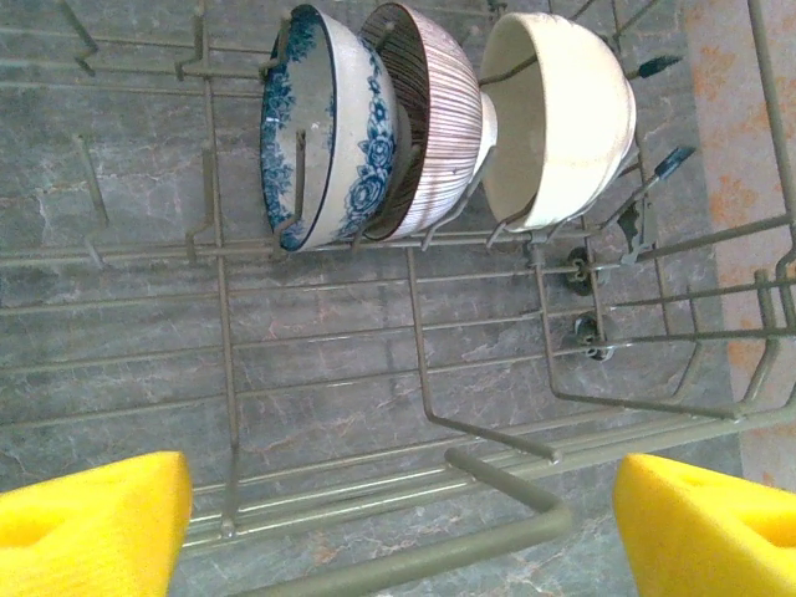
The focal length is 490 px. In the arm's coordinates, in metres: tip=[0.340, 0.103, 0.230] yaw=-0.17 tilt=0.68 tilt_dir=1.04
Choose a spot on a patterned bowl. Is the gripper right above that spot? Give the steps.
Patterned bowl: at (355, 143)
Spot straight below the gripper: (310, 411)
Offset right in the image ~ 0.006 m
Offset up in the image ~ 0.116 m
Image right, in the arm's axes = (cos(yaw), sin(yaw)) = (cos(-0.17), sin(-0.17)) = (0.986, -0.169)
Image up, in the arm's axes = (-sin(yaw), cos(yaw)) = (0.169, 0.986)
Move = offset right * image right + offset up * image up = 0.006 * (0.986, -0.169) + 0.116 * (0.169, 0.986) = (0.026, 0.113) m
Target = tip + move = (0.340, 0.103) + (0.026, 0.113) = (0.366, 0.216) m
Length of the move = sqrt(0.026**2 + 0.113**2) = 0.116 m
Lined up (within 0.02 m)? 0.116 >= 0.02, so no
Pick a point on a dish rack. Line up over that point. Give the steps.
Dish rack: at (531, 276)
Spot straight below the gripper: (310, 411)
Offset right in the image ~ 0.160 m
Offset up in the image ~ 0.094 m
Image right, in the arm's axes = (cos(yaw), sin(yaw)) = (cos(-0.17), sin(-0.17)) = (0.986, -0.169)
Image up, in the arm's axes = (-sin(yaw), cos(yaw)) = (0.169, 0.986)
Move = offset right * image right + offset up * image up = 0.160 * (0.986, -0.169) + 0.094 * (0.169, 0.986) = (0.174, 0.066) m
Target = tip + move = (0.340, 0.103) + (0.174, 0.066) = (0.514, 0.169) m
Length of the move = sqrt(0.174**2 + 0.066**2) = 0.186 m
Already lined up (within 0.02 m)? 0.186 >= 0.02, so no
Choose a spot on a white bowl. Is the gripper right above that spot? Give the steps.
White bowl: at (565, 111)
Spot straight below the gripper: (310, 411)
Offset right in the image ~ 0.100 m
Offset up in the image ~ 0.139 m
Image right, in the arm's axes = (cos(yaw), sin(yaw)) = (cos(-0.17), sin(-0.17)) = (0.986, -0.169)
Image up, in the arm's axes = (-sin(yaw), cos(yaw)) = (0.169, 0.986)
Move = offset right * image right + offset up * image up = 0.100 * (0.986, -0.169) + 0.139 * (0.169, 0.986) = (0.122, 0.120) m
Target = tip + move = (0.340, 0.103) + (0.122, 0.120) = (0.462, 0.223) m
Length of the move = sqrt(0.122**2 + 0.120**2) = 0.171 m
Lined up (within 0.02 m)? 0.171 >= 0.02, so no
